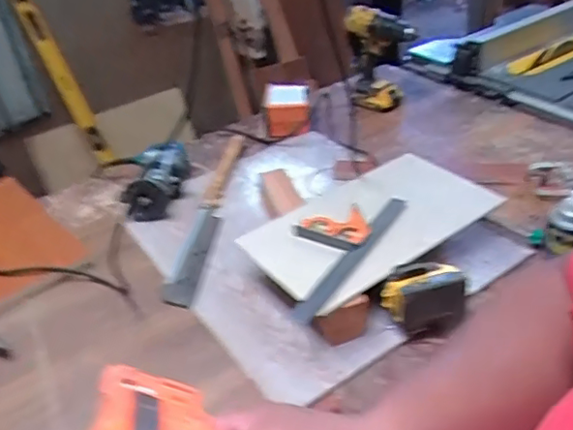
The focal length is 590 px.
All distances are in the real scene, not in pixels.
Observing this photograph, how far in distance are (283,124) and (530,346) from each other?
104.2 cm

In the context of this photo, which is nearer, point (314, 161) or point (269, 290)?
point (269, 290)

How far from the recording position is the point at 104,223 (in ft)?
3.699

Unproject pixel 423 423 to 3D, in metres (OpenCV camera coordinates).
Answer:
(0.082, 0.125, 0.348)

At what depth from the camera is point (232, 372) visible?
0.788 m

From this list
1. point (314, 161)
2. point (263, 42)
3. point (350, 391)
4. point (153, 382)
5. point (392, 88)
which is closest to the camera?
point (153, 382)

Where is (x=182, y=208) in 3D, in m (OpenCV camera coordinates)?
(-0.197, -0.012, 1.133)

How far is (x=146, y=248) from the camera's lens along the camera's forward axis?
41.54 inches

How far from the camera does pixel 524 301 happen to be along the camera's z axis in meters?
0.395

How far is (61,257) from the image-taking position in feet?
3.391

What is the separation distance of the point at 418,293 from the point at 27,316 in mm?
595

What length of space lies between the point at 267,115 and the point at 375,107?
26.3 cm

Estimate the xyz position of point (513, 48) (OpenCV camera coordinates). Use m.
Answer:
(0.579, -0.424, 1.467)

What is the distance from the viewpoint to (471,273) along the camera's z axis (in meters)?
0.878

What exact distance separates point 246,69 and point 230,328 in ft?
6.160

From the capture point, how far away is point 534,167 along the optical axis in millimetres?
1039

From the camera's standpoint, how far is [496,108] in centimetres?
130.2

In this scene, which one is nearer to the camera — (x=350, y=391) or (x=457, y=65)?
(x=350, y=391)

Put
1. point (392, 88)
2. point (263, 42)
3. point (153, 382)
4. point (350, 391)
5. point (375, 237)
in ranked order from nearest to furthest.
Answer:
point (153, 382) → point (350, 391) → point (375, 237) → point (392, 88) → point (263, 42)

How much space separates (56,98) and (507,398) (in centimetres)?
205.7

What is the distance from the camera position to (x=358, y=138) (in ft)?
4.197

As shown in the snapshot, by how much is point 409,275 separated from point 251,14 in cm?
188.4

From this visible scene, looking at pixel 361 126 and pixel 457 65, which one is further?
pixel 457 65
